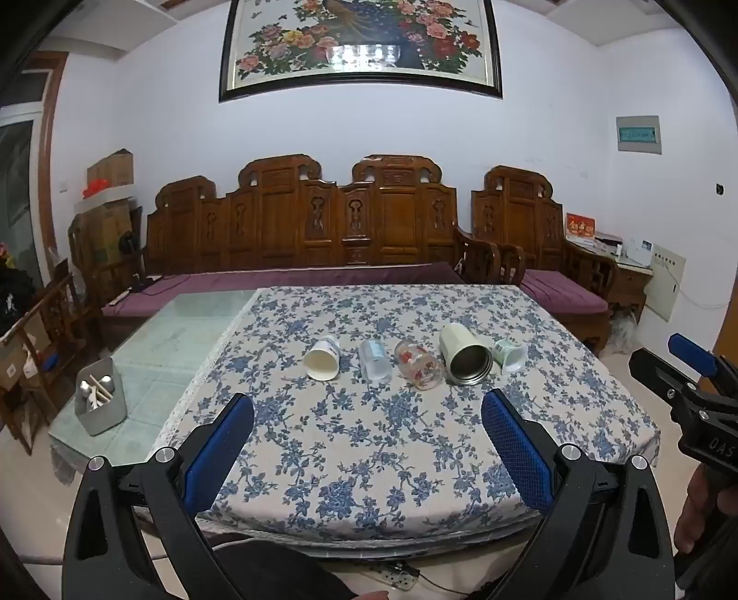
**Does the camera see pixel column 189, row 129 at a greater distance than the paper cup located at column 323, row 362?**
yes

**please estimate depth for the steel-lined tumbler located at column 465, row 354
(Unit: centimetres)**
54.0 centimetres

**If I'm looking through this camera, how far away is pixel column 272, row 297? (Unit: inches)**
35.9 inches

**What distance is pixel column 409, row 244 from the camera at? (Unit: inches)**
63.2 inches

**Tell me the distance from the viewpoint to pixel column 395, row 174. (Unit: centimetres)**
150.7 centimetres

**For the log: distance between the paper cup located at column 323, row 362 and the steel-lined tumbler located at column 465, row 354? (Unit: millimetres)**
280 millimetres

